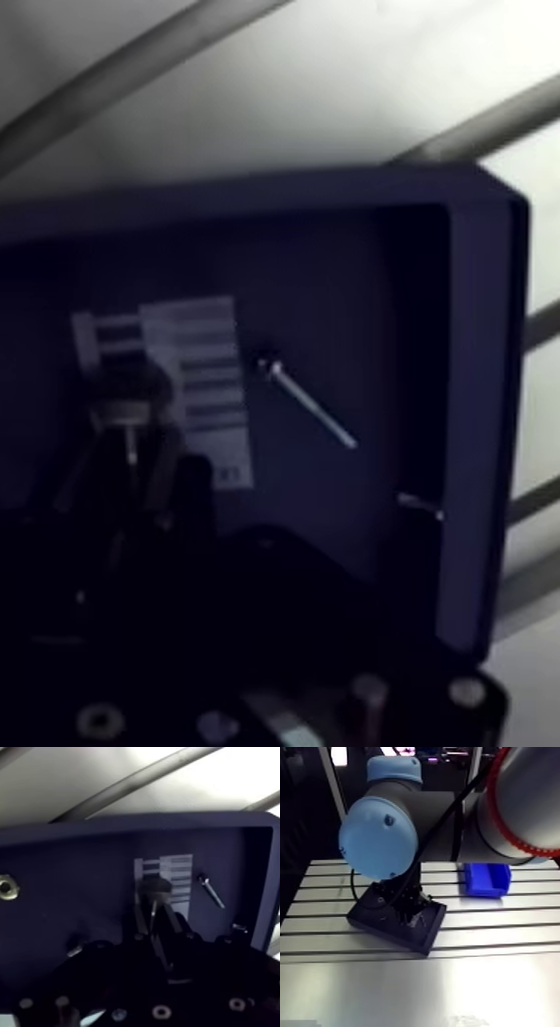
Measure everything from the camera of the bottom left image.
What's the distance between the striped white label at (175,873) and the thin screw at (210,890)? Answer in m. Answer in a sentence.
The vector from the striped white label at (175,873) to the thin screw at (210,890) has a length of 0.026 m.
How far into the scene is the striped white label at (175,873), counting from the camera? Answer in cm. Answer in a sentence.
From where the picture was taken, the striped white label at (175,873) is about 17.5 cm away.
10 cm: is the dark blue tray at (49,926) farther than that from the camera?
Yes.
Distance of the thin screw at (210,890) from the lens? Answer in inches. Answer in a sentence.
From where the picture was taken, the thin screw at (210,890) is about 7.1 in away.
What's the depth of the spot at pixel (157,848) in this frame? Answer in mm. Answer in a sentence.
The spot at pixel (157,848) sits 165 mm from the camera.
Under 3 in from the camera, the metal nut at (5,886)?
No.
